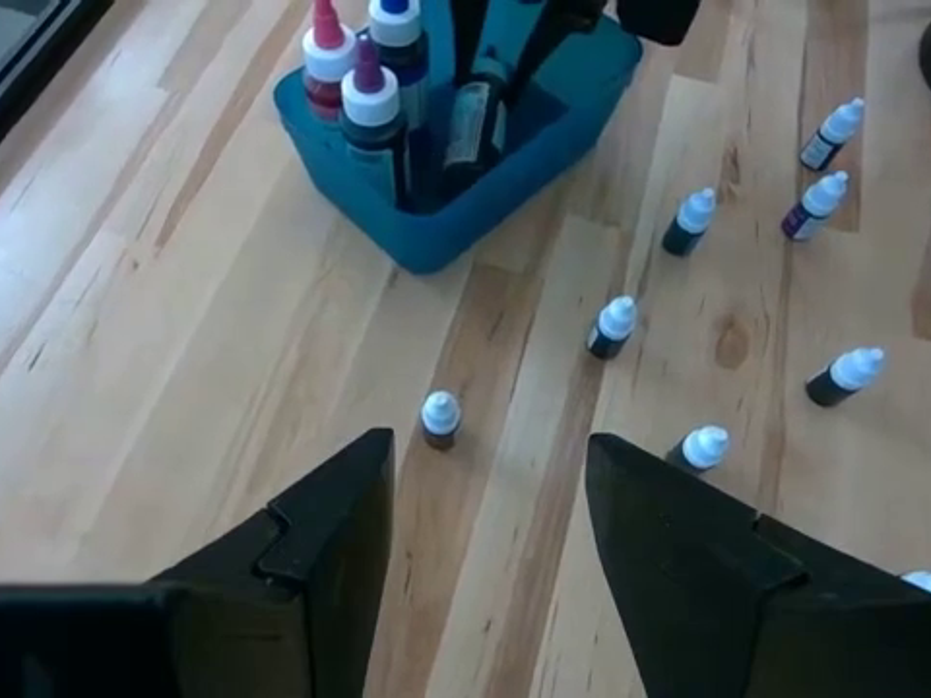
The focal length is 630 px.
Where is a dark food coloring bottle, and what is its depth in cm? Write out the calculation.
Pixel: (852, 371)
Edge pixels: (815, 401), (881, 349)
Apparent size = sqrt((881 - 815)^2 + (401 - 349)^2) = 84 px
True size: about 4.3 cm
Distance from the camera = focal length * true size / apparent size = 630 * 4.3 / 84 = 32.2 cm
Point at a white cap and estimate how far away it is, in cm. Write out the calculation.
Pixel: (705, 444)
Edge pixels: (685, 457), (728, 436)
Apparent size = sqrt((728 - 685)^2 + (457 - 436)^2) = 48 px
True size: about 2.2 cm
Distance from the camera = focal length * true size / apparent size = 630 * 2.2 / 48 = 28.9 cm
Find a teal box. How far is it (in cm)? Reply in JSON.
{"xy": [588, 51], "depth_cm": 37.1}
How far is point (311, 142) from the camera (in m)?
0.346
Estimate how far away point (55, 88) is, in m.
0.423
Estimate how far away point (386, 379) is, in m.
0.337
